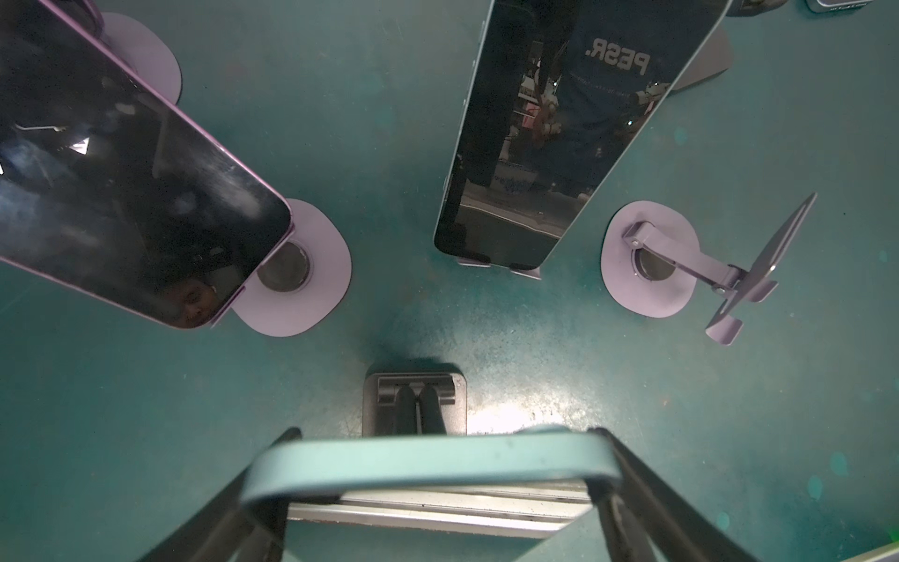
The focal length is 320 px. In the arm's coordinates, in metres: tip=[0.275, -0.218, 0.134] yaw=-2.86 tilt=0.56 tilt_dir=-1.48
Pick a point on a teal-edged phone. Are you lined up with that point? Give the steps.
Teal-edged phone: at (427, 459)
Going straight down, the gripper lands at: (418, 363)
Error right in the image: about -0.007 m (measured in the arm's xy plane; from this camera angle, the point appears right of the landing spot)
Error up in the image: about 0.018 m (measured in the arm's xy plane; from this camera angle, the point appears below the landing spot)
Image right, in the arm's axes = (cos(yaw), sin(yaw)) = (cos(-2.86), sin(-2.86)) = (-0.961, -0.278)
Image up, in the arm's axes = (-sin(yaw), cos(yaw)) = (0.278, -0.961)
Move = error right * image right + error up * image up = -0.007 * (-0.961, -0.278) + 0.018 * (0.278, -0.961) = (0.012, -0.015) m
Goal = tip + move = (0.275, -0.218) + (0.012, -0.015) = (0.287, -0.233) m
Distance to move = sqrt(0.012^2 + (-0.015)^2) = 0.019 m
Lined up (within 0.02 m)? 0.019 < 0.02, so yes
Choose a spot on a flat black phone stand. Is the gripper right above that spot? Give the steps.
Flat black phone stand: at (462, 409)
Going straight down, the gripper lands at: (418, 363)
Error right in the image: about 0.030 m
Error up in the image: about -0.029 m
Image right, in the arm's axes = (cos(yaw), sin(yaw)) = (cos(-2.86), sin(-2.86)) = (-0.961, -0.278)
Image up, in the arm's axes = (-sin(yaw), cos(yaw)) = (0.278, -0.961)
Move = error right * image right + error up * image up = 0.030 * (-0.961, -0.278) + (-0.029) * (0.278, -0.961) = (-0.037, 0.020) m
Goal = tip + move = (0.275, -0.218) + (-0.037, 0.020) = (0.238, -0.198) m
Distance to move = sqrt((-0.037)^2 + 0.020^2) = 0.042 m
Lined up (within 0.02 m)? 0.042 >= 0.02, so no
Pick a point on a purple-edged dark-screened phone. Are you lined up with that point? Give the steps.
Purple-edged dark-screened phone: at (122, 170)
Going straight down, the gripper lands at: (418, 363)
Error right in the image: about -0.111 m
Error up in the image: about 0.085 m
Image right, in the arm's axes = (cos(yaw), sin(yaw)) = (cos(-2.86), sin(-2.86)) = (-0.961, -0.278)
Image up, in the arm's axes = (-sin(yaw), cos(yaw)) = (0.278, -0.961)
Move = error right * image right + error up * image up = -0.111 * (-0.961, -0.278) + 0.085 * (0.278, -0.961) = (0.130, -0.051) m
Goal = tip + move = (0.275, -0.218) + (0.130, -0.051) = (0.405, -0.269) m
Distance to move = sqrt(0.130^2 + (-0.051)^2) = 0.140 m
Lined up (within 0.02 m)? 0.140 >= 0.02, so no
